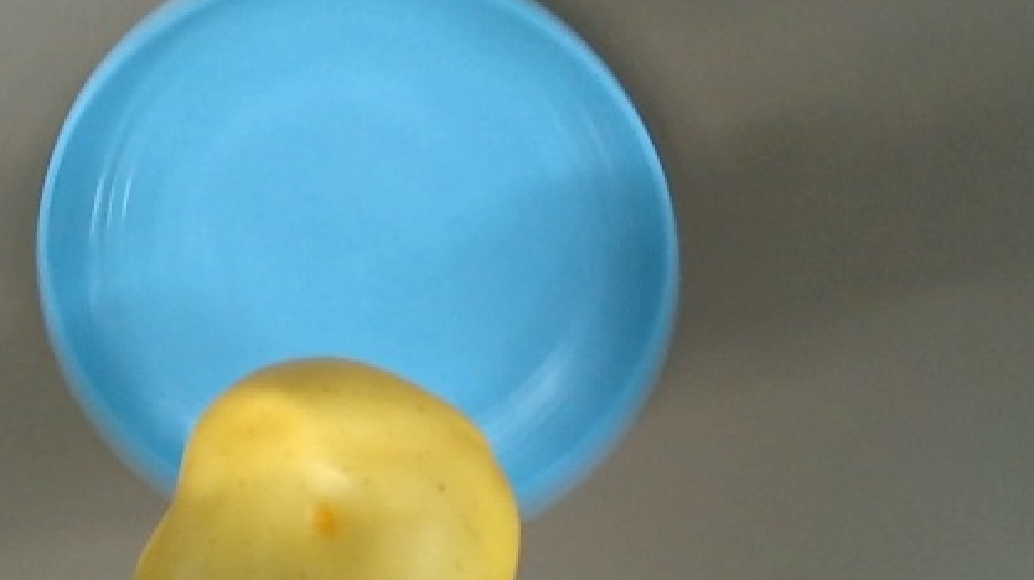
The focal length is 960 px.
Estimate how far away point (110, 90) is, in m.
0.285
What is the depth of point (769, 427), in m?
0.340
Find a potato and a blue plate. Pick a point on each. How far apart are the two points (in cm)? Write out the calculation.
Potato: at (326, 576), depth ≈ 12.9 cm
Blue plate: at (353, 154), depth ≈ 30.3 cm
Difference across the image ≈ 8.2 cm
Depth difference = 30.3 - 12.9 = 17.4 cm
Distance = √(difference across the image² + depth difference²) = √(8.2² + 17.4²) = 19.2 cm
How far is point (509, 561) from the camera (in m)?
0.144
